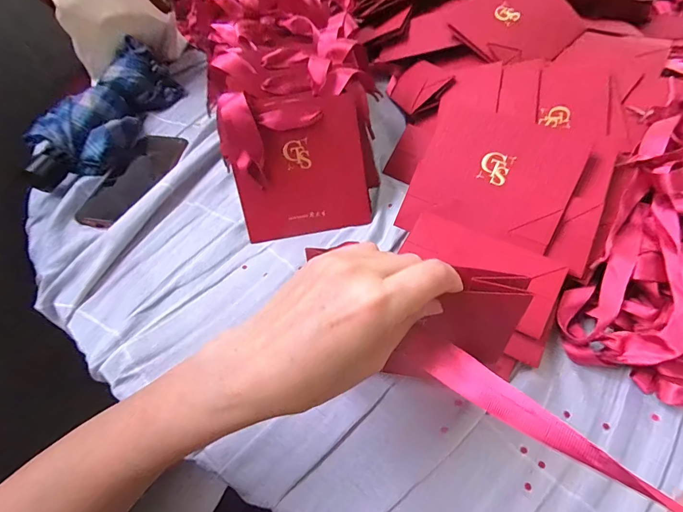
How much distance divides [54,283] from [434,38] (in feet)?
1.894

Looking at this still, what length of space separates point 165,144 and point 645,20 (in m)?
0.902

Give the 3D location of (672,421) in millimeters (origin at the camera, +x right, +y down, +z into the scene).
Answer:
(265, 132, 281)

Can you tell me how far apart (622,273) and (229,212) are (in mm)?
411

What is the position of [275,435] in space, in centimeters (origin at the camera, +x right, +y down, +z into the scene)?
(-5.4, 14.8, 29.9)

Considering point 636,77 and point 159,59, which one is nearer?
point 636,77

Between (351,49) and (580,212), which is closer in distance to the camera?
(580,212)

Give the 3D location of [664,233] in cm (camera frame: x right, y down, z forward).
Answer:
(28.6, -2.0, 31.5)

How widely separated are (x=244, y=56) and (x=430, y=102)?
0.230 m

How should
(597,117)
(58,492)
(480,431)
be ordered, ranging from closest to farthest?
1. (58,492)
2. (480,431)
3. (597,117)

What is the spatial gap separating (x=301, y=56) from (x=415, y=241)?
0.818 feet

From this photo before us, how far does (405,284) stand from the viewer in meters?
0.168

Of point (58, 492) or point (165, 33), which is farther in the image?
point (165, 33)

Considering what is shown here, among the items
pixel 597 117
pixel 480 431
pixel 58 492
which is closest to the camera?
pixel 58 492

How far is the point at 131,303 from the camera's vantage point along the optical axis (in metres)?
0.384

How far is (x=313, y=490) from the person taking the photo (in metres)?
0.274

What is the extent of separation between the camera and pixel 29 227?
45.6 centimetres

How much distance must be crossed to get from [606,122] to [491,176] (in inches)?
6.17

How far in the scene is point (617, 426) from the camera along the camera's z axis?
28.2 cm

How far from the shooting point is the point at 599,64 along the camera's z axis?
425 millimetres

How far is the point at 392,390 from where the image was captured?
0.312 meters

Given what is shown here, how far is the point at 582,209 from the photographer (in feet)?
1.048

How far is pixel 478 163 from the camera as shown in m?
0.354
